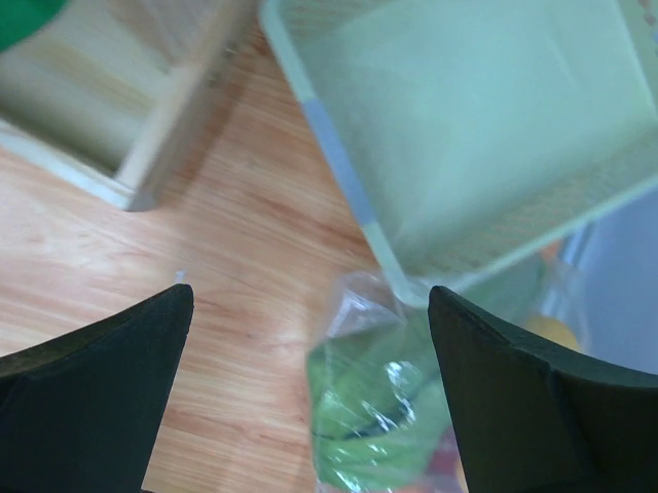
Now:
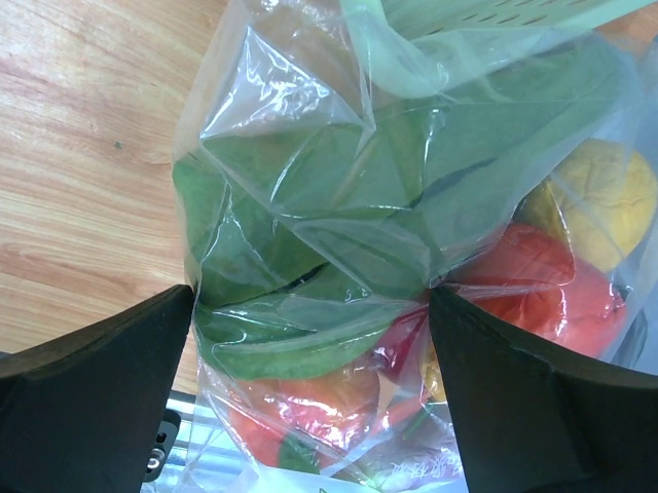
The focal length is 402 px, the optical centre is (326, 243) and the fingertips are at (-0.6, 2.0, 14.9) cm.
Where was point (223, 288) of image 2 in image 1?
[330, 427]
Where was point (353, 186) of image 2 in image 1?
[397, 352]
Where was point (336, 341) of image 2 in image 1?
[400, 455]
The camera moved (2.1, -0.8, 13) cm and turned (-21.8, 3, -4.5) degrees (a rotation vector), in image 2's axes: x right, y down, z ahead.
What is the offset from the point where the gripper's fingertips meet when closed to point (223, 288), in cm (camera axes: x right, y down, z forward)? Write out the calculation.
Same point in image 1: (330, 427)
Lens distortion: small
Without the rotation = (330, 427) rotated by (21.8, -3, 4.5) degrees = (302, 262)
Shift in x = 302 - 223 = 79 px
Pixels from centre = 302 - 326 = -24 px
Depth = (focal length * move right - pixels from centre * move ahead) / shift = (402 * 2.1 - (-24) * 13) / 79 = (844.2 - (-312)) / 79 = 1156.2 / 79 = 14.6 cm
Right of the camera = (x - centre x) * depth / focal length = (223 - 326) * 14.6 / 402 = -3.7 cm
Down from the camera = (y - centre y) * depth / focal length = (288 - 243) * 14.6 / 402 = 1.6 cm
Offset = (right, down, depth) - fingertips = (-3.7, 1.6, 14.6) - (-0.6, 2.0, 14.9) = (-3.1, -0.4, -0.3) cm
Would closing now pinch that exact spot? maybe
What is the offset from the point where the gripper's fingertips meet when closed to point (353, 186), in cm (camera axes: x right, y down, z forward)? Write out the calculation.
Same point in image 1: (397, 352)
Lens distortion: small
Without the rotation = (397, 352) rotated by (21.8, -3, 4.5) degrees = (371, 200)
Shift in x = 371 - 353 = 18 px
Pixels from centre = 371 - 326 = 45 px
Depth = (focal length * move right - pixels from centre * move ahead) / shift = (402 * 2.1 - 45 * 13) / 18 = (844.2 - 585) / 18 = 259.2 / 18 = 14.4 cm
Right of the camera = (x - centre x) * depth / focal length = (353 - 326) * 14.4 / 402 = 1.0 cm
Down from the camera = (y - centre y) * depth / focal length = (186 - 243) * 14.4 / 402 = -2.0 cm
Offset = (right, down, depth) - fingertips = (1.0, -2.0, 14.4) - (-0.6, 2.0, 14.9) = (1.6, -4.0, -0.5) cm
Would closing now pinch that exact spot? no
